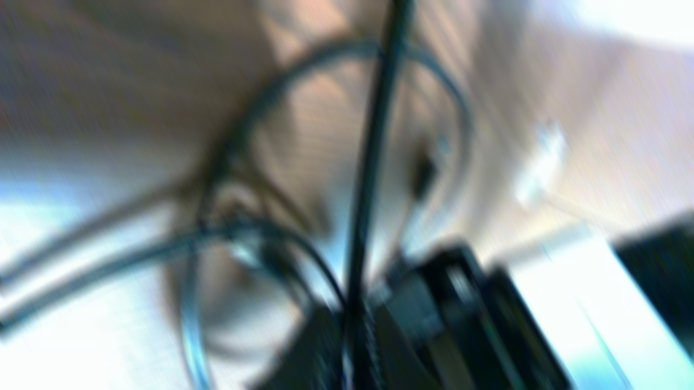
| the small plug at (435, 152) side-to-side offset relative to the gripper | Right: 5 cm |
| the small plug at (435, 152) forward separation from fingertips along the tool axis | 14 cm |
